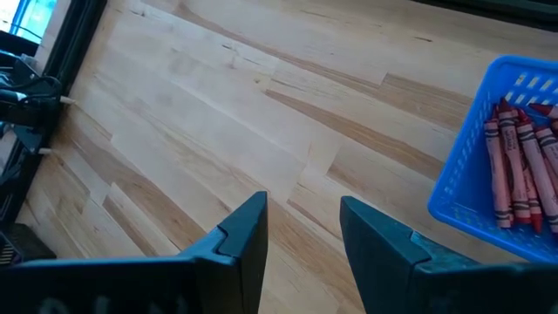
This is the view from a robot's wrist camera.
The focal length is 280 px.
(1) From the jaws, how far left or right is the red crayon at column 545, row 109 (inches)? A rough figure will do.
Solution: Just about 7 in to the right.
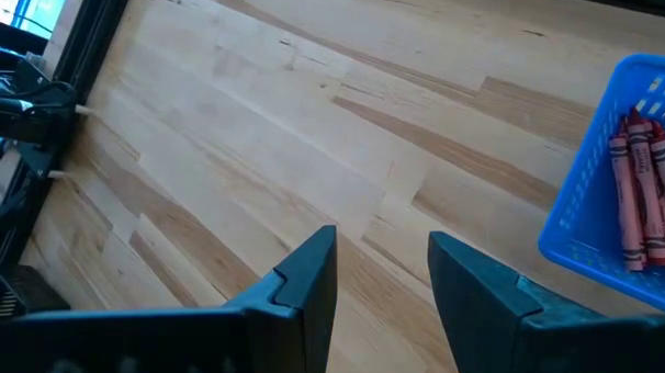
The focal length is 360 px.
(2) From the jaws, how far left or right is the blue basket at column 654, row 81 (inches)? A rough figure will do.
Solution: Just about 6 in to the right.
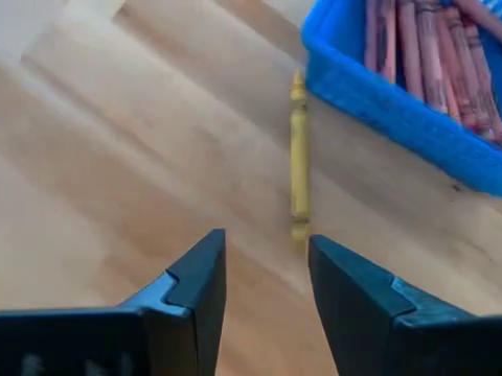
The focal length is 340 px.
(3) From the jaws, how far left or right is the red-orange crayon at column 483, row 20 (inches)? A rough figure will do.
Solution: Just about 5 in to the right.
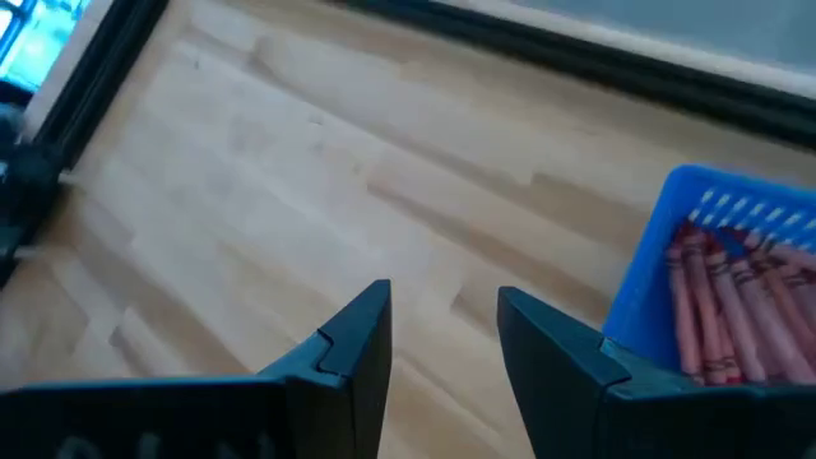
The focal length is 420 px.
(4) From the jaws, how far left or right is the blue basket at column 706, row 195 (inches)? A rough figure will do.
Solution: Just about 5 in to the right.
